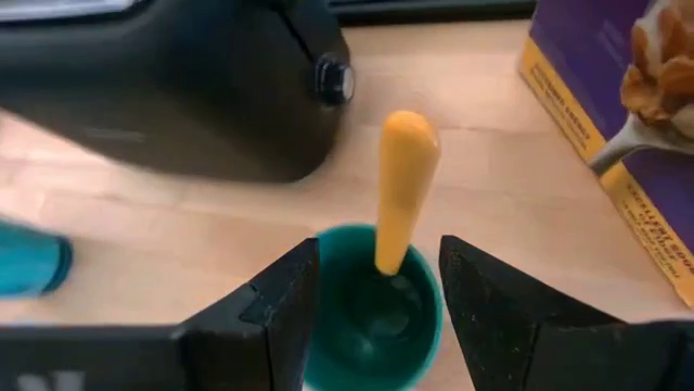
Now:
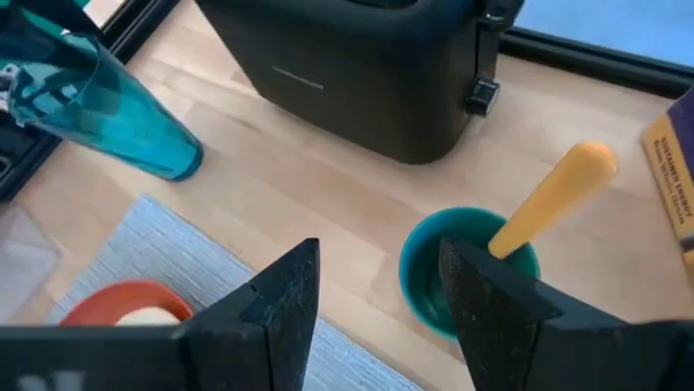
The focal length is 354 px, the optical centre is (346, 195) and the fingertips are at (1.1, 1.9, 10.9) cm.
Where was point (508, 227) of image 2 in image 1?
[380, 234]
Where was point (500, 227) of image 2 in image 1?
[375, 235]
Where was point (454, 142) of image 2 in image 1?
[329, 141]
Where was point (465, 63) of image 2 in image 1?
[286, 53]
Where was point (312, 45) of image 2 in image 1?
[93, 93]
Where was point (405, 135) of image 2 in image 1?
[254, 153]
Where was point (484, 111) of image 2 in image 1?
[342, 97]
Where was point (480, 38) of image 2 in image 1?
[292, 21]
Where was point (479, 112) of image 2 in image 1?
[339, 100]
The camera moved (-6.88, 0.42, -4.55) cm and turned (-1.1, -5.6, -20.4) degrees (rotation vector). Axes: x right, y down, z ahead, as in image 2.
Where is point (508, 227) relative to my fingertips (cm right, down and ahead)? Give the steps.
In image 1: (380, 234)
Lens distortion: small
Without the rotation = (380, 234) rotated by (1.1, 5.6, 20.4) degrees = (400, 243)
Disparity in x = 400 - 508 = -108 px
Pixels from centre = 400 - 346 = 54 px
Depth = (focal length * move right - pixels from centre * move ahead) / disparity = (354 * (-6.88) - 54 * (-4.55)) / (-108) = (-2435.52 - (-245.7)) / (-108) = -2189.82 / (-108) = 20.3 cm
Right of the camera = (x - centre x) * depth / focal length = (508 - 346) * 20.3 / 354 = 9.3 cm
Down from the camera = (y - centre y) * depth / focal length = (227 - 195) * 20.3 / 354 = 1.8 cm
Offset = (right, down, depth) - fingertips = (9.3, 1.8, 20.3) - (1.1, 1.9, 10.9) = (8.2, -0.1, 9.4) cm
Between the fingers? no
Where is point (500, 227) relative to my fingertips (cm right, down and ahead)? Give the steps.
In image 1: (375, 235)
Lens distortion: small
Without the rotation = (375, 235) rotated by (1.1, 5.6, 20.4) degrees = (395, 242)
Disparity in x = 395 - 500 = -105 px
Pixels from centre = 395 - 346 = 49 px
Depth = (focal length * move right - pixels from centre * move ahead) / disparity = (354 * (-6.88) - 49 * (-4.55)) / (-105) = (-2435.52 - (-222.95)) / (-105) = -2212.57 / (-105) = 21.1 cm
Right of the camera ~ 9.3 cm
Down from the camera ~ 2.0 cm
Offset = (right, down, depth) - fingertips = (9.3, 2.0, 21.1) - (1.1, 1.9, 10.9) = (8.2, 0.1, 10.2) cm
Between the fingers? no
